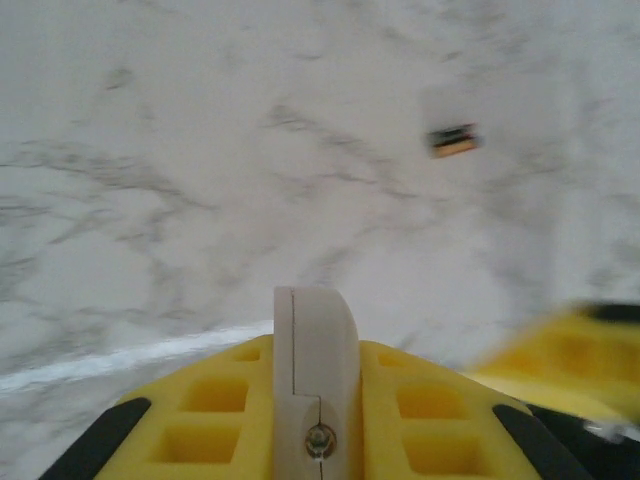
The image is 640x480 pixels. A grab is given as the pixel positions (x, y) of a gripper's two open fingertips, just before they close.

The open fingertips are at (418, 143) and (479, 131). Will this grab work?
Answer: Yes

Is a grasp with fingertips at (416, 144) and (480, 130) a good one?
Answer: Yes

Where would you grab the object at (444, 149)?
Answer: [[448, 113], [452, 169]]

